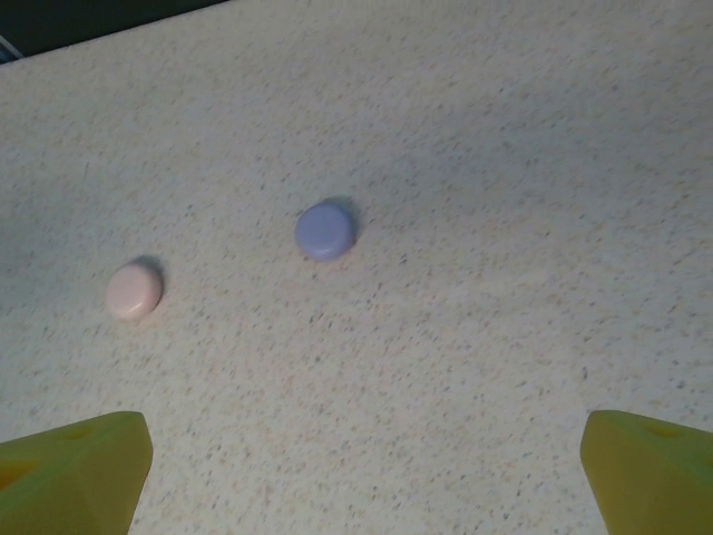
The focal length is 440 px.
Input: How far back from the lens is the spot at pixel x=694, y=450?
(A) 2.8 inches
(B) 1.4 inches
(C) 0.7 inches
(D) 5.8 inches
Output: A
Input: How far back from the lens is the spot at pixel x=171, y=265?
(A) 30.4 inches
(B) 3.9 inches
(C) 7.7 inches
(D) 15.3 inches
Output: D
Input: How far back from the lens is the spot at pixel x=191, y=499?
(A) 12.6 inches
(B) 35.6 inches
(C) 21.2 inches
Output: A
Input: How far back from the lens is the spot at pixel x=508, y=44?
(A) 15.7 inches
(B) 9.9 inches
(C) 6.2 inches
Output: A
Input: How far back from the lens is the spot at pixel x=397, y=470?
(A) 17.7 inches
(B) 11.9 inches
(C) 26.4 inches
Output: B
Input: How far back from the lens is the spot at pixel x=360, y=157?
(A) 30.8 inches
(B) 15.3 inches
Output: B
